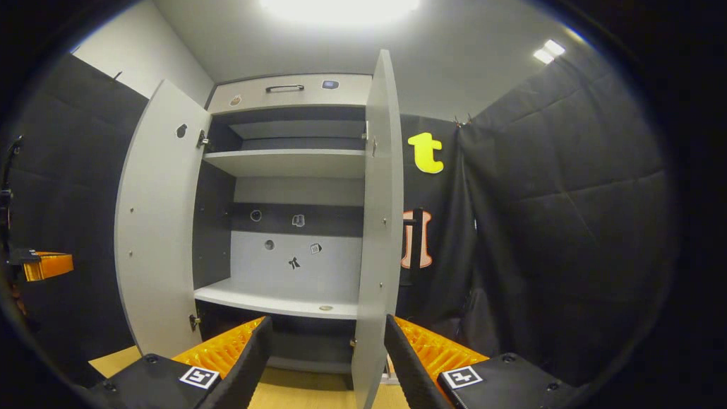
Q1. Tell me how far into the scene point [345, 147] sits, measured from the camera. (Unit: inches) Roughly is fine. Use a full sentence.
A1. The camera's distance to point [345, 147] comes out to 31 inches.

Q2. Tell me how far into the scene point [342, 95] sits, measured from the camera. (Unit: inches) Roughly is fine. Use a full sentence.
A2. The camera's distance to point [342, 95] comes out to 22 inches.

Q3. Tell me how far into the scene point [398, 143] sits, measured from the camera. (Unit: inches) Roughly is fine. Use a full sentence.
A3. The camera's distance to point [398, 143] comes out to 11 inches.

